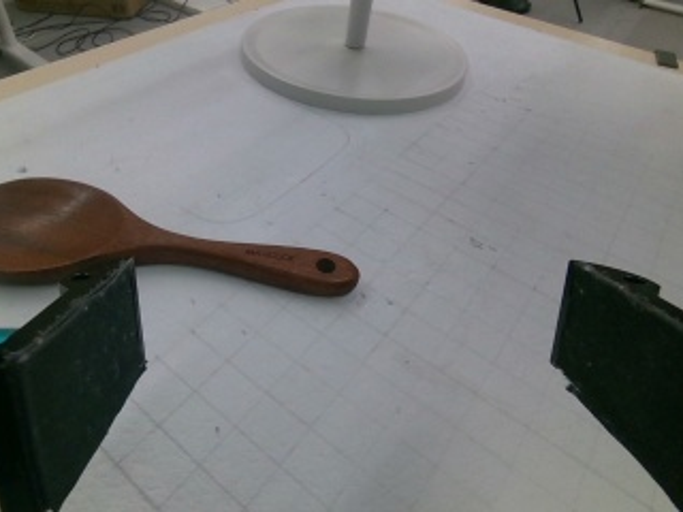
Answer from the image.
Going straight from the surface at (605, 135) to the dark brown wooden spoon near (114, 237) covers 37.7 centimetres.
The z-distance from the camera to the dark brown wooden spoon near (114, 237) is 22.8 centimetres.
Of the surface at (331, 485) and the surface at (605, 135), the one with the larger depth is the surface at (605, 135).
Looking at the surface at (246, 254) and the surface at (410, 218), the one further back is the surface at (410, 218).
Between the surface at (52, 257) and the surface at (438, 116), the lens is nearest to the surface at (52, 257).
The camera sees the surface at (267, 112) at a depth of 35.6 centimetres.
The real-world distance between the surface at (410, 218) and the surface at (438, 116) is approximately 13.4 centimetres.
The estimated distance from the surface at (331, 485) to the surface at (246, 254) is 11.3 centimetres.
